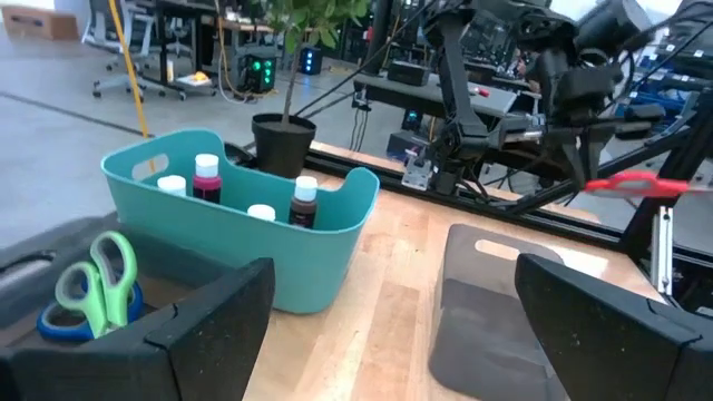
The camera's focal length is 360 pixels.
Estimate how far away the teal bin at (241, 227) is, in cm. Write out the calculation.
Physical size ~ 24.0 cm
Edges: (109, 186), (354, 247)
Apparent size = sqrt((354 - 109)**2 + (247 - 186)**2) = 252 px
Distance = focal length * physical size / apparent size = 360 * 24.0 / 252 = 34.3 cm
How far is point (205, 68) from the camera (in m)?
4.306
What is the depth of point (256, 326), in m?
0.093
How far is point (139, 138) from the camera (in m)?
2.777
